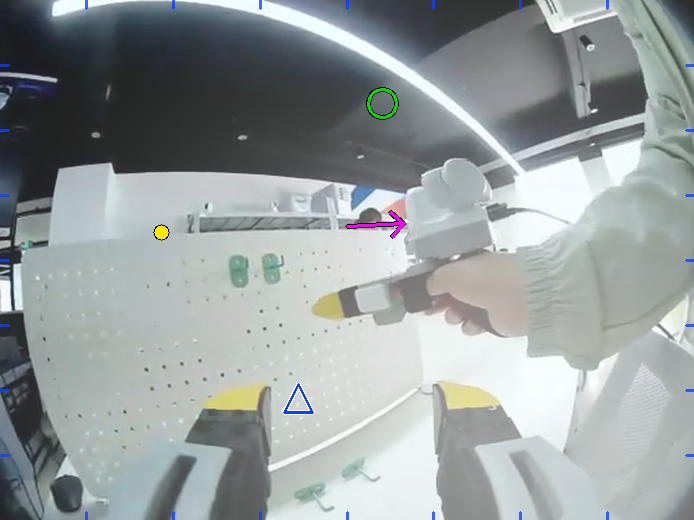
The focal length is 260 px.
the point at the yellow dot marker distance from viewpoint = 2.23 meters.
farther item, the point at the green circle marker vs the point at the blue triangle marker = The point at the green circle marker.
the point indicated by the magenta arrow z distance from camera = 3.89 meters.
